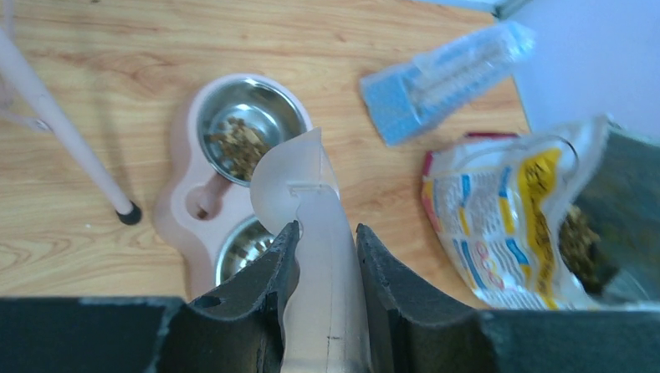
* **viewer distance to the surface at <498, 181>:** 37.0 centimetres
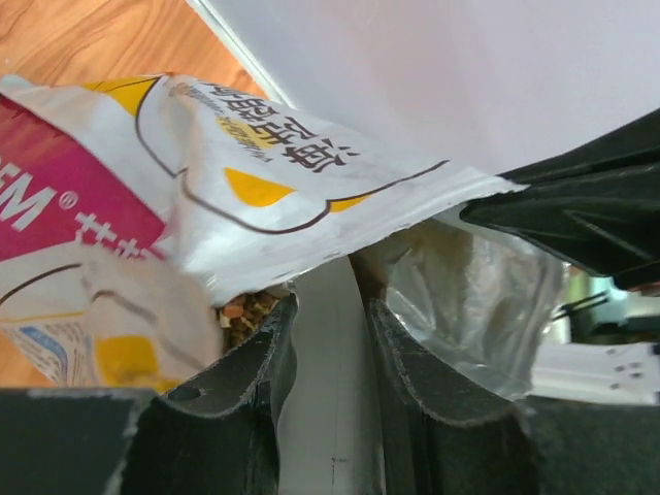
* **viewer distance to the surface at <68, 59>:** 34.5 centimetres
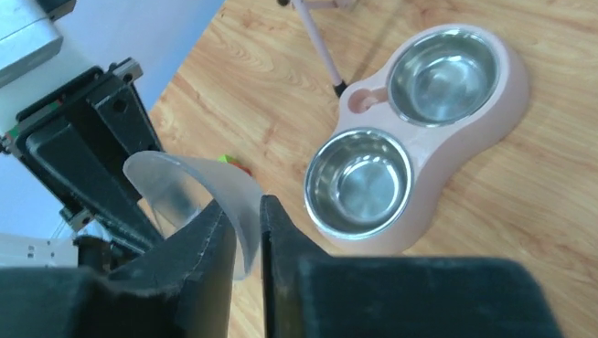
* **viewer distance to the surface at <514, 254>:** 41.4 centimetres
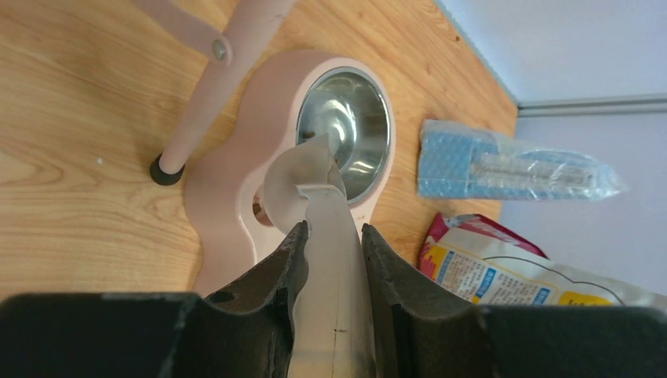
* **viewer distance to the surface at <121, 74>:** 21.2 centimetres
